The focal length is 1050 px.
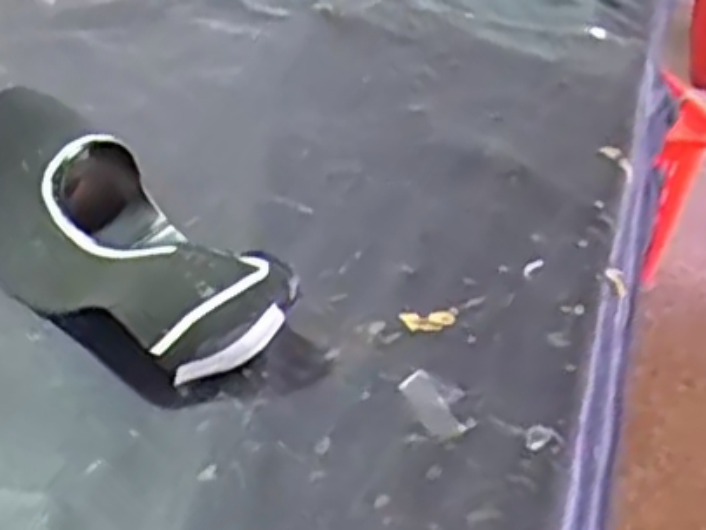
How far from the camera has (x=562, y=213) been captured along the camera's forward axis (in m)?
0.65

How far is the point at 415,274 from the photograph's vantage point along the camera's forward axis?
603 millimetres

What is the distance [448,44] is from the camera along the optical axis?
88.4cm

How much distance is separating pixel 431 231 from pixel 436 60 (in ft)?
0.88

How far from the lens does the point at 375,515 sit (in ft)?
1.47

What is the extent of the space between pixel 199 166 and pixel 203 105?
0.265 feet

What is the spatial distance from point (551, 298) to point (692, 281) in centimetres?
163.1

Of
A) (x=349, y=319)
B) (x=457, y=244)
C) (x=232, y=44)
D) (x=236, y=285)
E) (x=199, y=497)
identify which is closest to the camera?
(x=199, y=497)

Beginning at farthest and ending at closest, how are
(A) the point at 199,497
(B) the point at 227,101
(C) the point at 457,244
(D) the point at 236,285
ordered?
(B) the point at 227,101, (C) the point at 457,244, (D) the point at 236,285, (A) the point at 199,497

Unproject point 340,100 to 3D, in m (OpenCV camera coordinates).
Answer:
(-0.009, -0.124, 0.791)

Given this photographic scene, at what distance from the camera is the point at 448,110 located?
2.572 ft

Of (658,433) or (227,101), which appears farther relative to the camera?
(658,433)

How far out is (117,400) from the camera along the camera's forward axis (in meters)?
0.50

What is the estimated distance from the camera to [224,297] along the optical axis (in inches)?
19.70

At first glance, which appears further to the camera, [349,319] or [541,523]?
[349,319]

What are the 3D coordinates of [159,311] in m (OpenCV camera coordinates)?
(-0.092, 0.022, 0.499)

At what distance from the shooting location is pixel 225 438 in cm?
48.1

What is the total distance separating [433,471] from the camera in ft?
1.57

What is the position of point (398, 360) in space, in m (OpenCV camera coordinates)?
(0.023, 0.048, 0.534)

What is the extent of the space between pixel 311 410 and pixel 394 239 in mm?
147

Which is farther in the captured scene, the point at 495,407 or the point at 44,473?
the point at 495,407

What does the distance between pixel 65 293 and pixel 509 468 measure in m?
0.25

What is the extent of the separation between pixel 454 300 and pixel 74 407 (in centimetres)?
21.9
